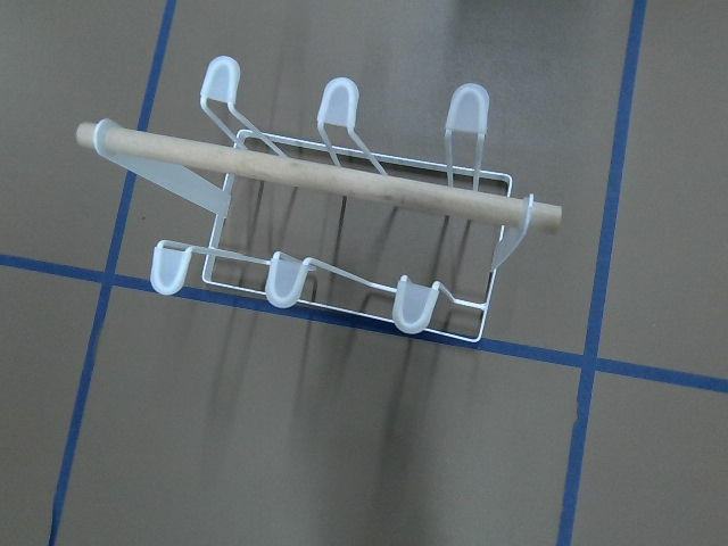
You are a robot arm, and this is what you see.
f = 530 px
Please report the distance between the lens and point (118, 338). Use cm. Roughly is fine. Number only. 45
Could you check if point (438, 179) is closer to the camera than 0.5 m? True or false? True
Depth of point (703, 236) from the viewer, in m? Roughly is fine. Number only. 0.39
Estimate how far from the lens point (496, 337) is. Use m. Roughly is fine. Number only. 0.40
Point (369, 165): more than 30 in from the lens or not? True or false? False
